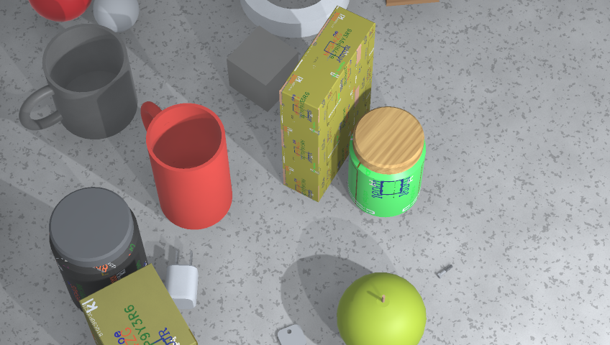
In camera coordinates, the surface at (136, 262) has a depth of 1.119 m.
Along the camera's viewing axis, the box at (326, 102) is 1.098 m out.
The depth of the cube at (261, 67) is 1.245 m.
